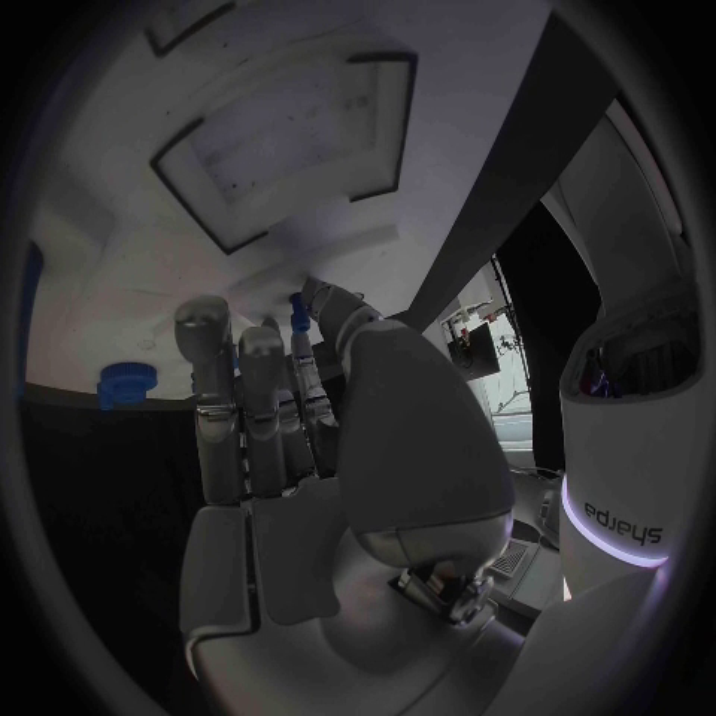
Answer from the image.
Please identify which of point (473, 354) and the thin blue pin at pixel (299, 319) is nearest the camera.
The thin blue pin at pixel (299, 319)
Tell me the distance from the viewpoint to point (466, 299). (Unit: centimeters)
150.0 centimeters
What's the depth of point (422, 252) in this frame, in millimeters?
150 millimeters
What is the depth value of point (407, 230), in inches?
4.7 inches
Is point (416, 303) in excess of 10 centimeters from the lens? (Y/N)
Y
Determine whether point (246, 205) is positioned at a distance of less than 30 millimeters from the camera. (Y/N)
N
